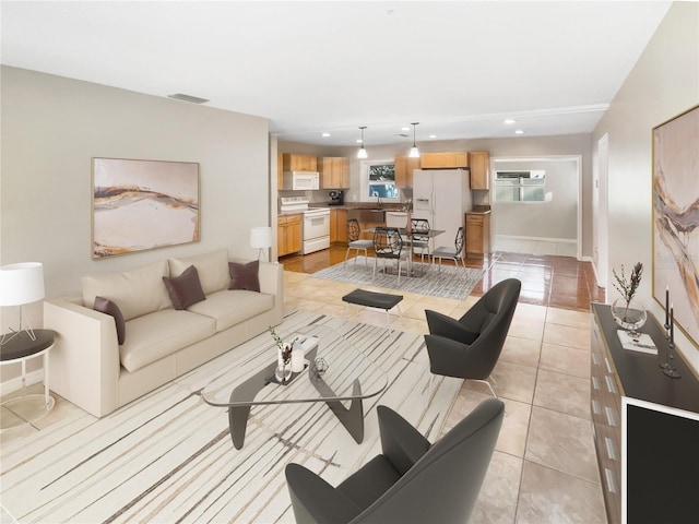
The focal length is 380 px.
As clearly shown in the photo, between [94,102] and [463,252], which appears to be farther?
[463,252]

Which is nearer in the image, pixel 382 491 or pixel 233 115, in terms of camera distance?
pixel 382 491

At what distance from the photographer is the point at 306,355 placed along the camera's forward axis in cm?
283

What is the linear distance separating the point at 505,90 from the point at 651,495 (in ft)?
12.2

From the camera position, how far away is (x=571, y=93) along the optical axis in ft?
13.6

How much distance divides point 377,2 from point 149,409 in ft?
10.1

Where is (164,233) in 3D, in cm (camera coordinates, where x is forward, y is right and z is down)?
(420, -203, -32)

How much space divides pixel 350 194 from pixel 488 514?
9349mm

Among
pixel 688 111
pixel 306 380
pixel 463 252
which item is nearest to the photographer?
pixel 688 111

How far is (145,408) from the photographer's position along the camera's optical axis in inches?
111

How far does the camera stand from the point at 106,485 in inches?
83.7

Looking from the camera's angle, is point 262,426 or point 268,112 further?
point 268,112

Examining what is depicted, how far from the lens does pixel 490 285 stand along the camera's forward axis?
6234 millimetres

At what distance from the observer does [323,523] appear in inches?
51.0

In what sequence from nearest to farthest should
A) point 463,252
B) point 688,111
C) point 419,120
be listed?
point 688,111
point 419,120
point 463,252

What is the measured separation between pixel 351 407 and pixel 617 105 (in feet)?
13.6

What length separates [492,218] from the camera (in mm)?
8680

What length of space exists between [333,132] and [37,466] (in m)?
6.45

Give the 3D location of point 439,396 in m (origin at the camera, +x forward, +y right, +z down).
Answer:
(2.99, 0.70, 1.05)

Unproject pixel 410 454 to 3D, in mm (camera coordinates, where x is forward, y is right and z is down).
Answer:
(1623, 257, 817)

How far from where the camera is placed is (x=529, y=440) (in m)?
2.47

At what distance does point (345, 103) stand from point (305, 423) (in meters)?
3.57

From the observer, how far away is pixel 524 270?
7371 mm
